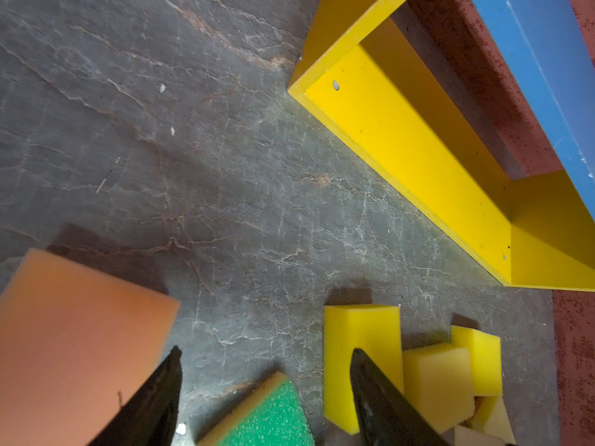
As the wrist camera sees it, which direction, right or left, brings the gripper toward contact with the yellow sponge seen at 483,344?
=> Right
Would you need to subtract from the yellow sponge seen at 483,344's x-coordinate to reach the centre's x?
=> Yes
